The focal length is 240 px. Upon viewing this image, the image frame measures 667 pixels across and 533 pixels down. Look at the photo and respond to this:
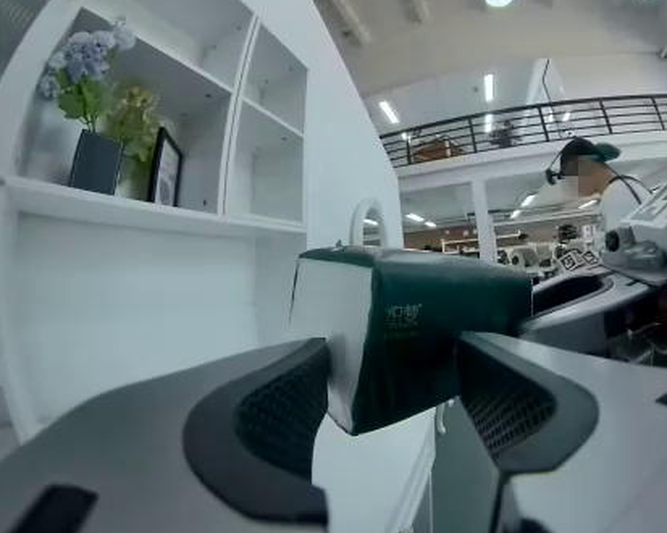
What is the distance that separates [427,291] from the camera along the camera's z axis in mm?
104

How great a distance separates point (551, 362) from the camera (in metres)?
0.063

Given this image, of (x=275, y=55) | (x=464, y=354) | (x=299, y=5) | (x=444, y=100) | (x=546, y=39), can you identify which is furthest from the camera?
(x=444, y=100)

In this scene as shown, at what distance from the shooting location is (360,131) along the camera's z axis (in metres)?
1.769

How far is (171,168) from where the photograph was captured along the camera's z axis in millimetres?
570

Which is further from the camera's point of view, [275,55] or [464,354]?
[275,55]

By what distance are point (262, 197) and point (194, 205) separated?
0.308 meters

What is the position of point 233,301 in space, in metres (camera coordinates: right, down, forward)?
(-0.330, 0.119, 0.815)

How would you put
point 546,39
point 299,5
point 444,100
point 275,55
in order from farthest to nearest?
point 444,100
point 546,39
point 299,5
point 275,55

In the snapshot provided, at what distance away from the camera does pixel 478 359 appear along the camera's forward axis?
0.091 m

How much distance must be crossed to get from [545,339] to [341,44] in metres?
6.091

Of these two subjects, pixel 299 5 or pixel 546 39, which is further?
pixel 546 39

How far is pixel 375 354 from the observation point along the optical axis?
104mm

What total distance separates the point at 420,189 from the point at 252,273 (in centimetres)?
379.2

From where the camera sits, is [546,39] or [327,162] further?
[546,39]

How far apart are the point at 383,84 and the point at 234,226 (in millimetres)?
5149

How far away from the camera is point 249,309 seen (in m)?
0.868

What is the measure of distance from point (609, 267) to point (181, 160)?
0.878 metres

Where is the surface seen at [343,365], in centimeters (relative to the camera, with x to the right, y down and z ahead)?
(0.3, 4.6, 11.1)

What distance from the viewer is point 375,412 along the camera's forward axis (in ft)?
0.361

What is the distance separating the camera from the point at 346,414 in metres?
0.112

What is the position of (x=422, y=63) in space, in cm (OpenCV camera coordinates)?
(163.6, -406.2, 361.2)

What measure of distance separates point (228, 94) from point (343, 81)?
4.752 ft
